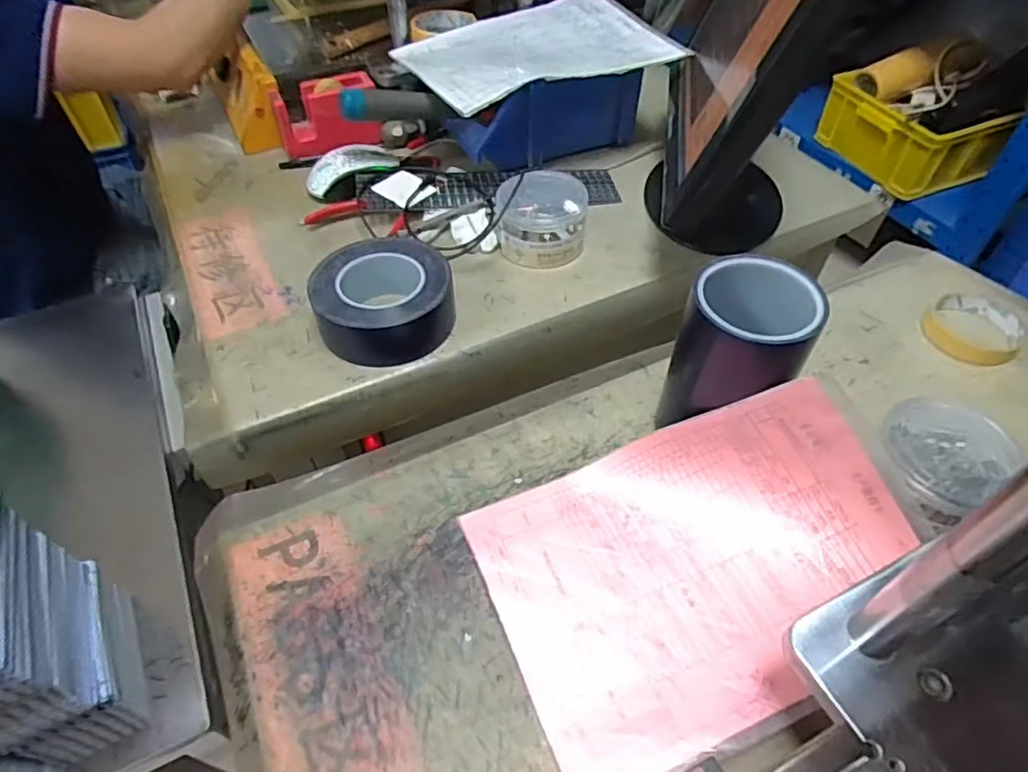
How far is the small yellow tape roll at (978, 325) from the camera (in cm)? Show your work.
Edge pixels: (920, 330), (1024, 330)
Actual size ≈ 10.0 cm
Size in the image = 1024 − 920 = 104 px
Focal length ≈ 610 px
Depth = focal length × actual size ÷ size in the image = 610 × 10.0 ÷ 104 = 58.7 cm
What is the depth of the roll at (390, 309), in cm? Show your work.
Edge pixels: (307, 298), (454, 298)
Actual size ≈ 14.4 cm
Size in the image = 454 − 307 = 147 px
Depth = focal length × actual size ÷ size in the image = 610 × 14.4 ÷ 147 = 59.8 cm
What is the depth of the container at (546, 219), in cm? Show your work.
Edge pixels: (541, 170), (541, 269)
Actual size ≈ 10.8 cm
Size in the image = 269 − 170 = 99 px
Depth = focal length × actual size ÷ size in the image = 610 × 10.8 ÷ 99 = 66.5 cm
